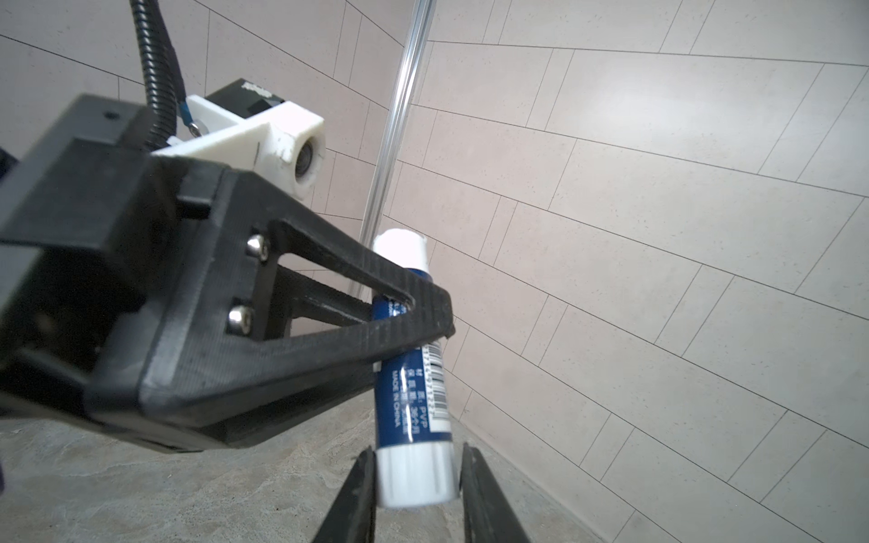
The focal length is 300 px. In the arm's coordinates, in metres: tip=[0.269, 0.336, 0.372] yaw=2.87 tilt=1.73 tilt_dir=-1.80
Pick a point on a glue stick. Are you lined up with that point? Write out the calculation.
Glue stick: pixel (417, 481)
Spot straight below the gripper: (415, 467)
Error right in the image ≈ 0.000 m
Error up in the image ≈ -0.009 m
Image right, in the arm's axes = (cos(yaw), sin(yaw)) = (cos(2.87), sin(2.87)) = (-0.963, 0.268)
Image up, in the arm's axes = (-sin(yaw), cos(yaw)) = (-0.268, -0.963)
Move = error right × image right + error up × image up = 0.000 × (-0.963, 0.268) + (-0.009) × (-0.268, -0.963) = (0.002, 0.009) m
Target = tip + move = (0.269, 0.336) + (0.002, 0.009) = (0.271, 0.345) m
Length of the move = √(0.002² + 0.009²) = 0.009 m
Lined up (within 0.02 m)? 0.009 < 0.02, so yes
